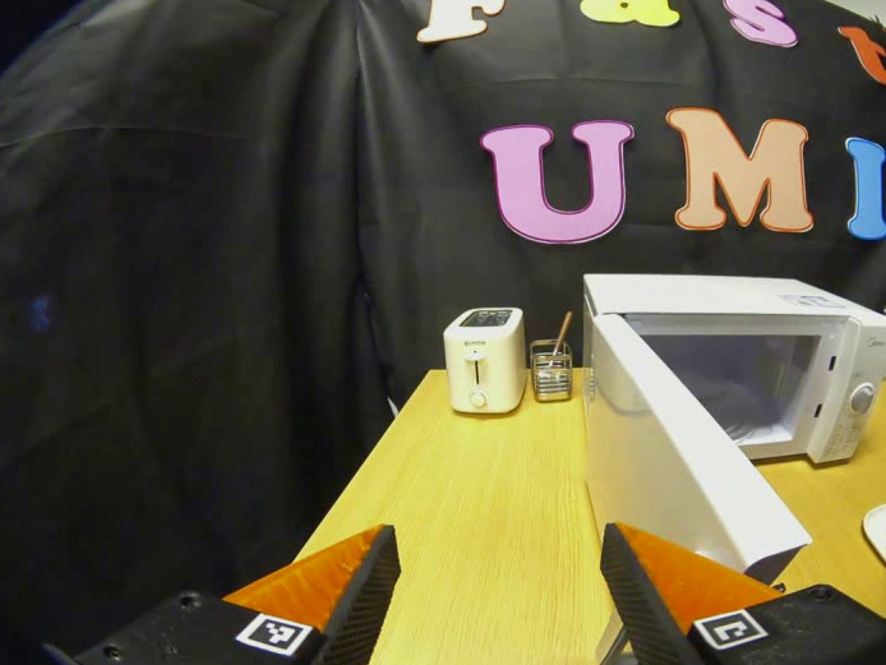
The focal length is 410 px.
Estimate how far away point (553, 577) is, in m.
0.342
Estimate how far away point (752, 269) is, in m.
0.735
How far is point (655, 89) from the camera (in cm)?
61.9
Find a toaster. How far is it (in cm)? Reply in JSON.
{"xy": [483, 360], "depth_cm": 64.4}
